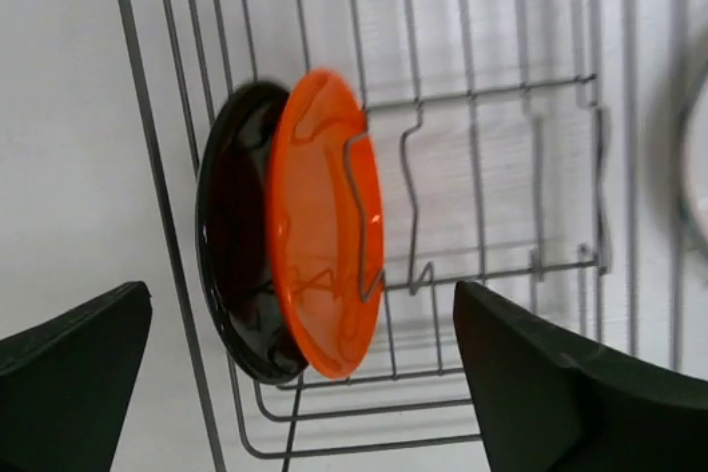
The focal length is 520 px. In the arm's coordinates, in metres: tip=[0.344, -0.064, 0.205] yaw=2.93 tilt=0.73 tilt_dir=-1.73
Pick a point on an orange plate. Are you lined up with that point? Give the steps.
Orange plate: at (315, 222)
Going straight down, the gripper lands at: (313, 244)
Gap right in the picture ≈ 0.000 m
Gap up in the picture ≈ 0.008 m
Picture right, in the arm's axes = (cos(yaw), sin(yaw)) = (cos(2.93), sin(2.93)) = (-0.978, 0.210)
Picture up, in the arm's axes = (-sin(yaw), cos(yaw)) = (-0.210, -0.978)
Move = gap right · picture right + gap up · picture up = 0.000 · (-0.978, 0.210) + 0.008 · (-0.210, -0.978) = (-0.002, -0.008) m
Target = tip + move = (0.344, -0.064) + (-0.002, -0.008) = (0.342, -0.072) m
Length of the move = √((-0.002)² + (-0.008)²) = 0.008 m
Lined up (within 0.02 m)? 0.008 < 0.02, so yes
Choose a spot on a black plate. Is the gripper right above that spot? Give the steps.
Black plate: at (235, 269)
Going straight down, the gripper lands at: (313, 244)
Gap right in the picture ≈ -0.031 m
Gap up in the picture ≈ -0.007 m
Picture right, in the arm's axes = (cos(yaw), sin(yaw)) = (cos(2.93), sin(2.93)) = (-0.978, 0.210)
Picture up, in the arm's axes = (-sin(yaw), cos(yaw)) = (-0.210, -0.978)
Move = gap right · picture right + gap up · picture up = -0.031 · (-0.978, 0.210) + (-0.007) · (-0.210, -0.978) = (0.032, 0.000) m
Target = tip + move = (0.344, -0.064) + (0.032, 0.000) = (0.376, -0.064) m
Length of the move = √(0.032² + 0.000²) = 0.032 m
Lined up (within 0.02 m)? 0.032 ≥ 0.02, so no
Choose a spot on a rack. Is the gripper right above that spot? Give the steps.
Rack: at (522, 91)
Going straight down, the gripper lands at: (313, 244)
Gap right in the picture ≈ 0.121 m
Gap up in the picture ≈ 0.074 m
Picture right, in the arm's axes = (cos(yaw), sin(yaw)) = (cos(2.93), sin(2.93)) = (-0.978, 0.210)
Picture up, in the arm's axes = (-sin(yaw), cos(yaw)) = (-0.210, -0.978)
Move = gap right · picture right + gap up · picture up = 0.121 · (-0.978, 0.210) + 0.074 · (-0.210, -0.978) = (-0.134, -0.047) m
Target = tip + move = (0.344, -0.064) + (-0.134, -0.047) = (0.210, -0.111) m
Length of the move = √((-0.134)² + (-0.047)²) = 0.142 m
Lined up (within 0.02 m)? 0.142 ≥ 0.02, so no
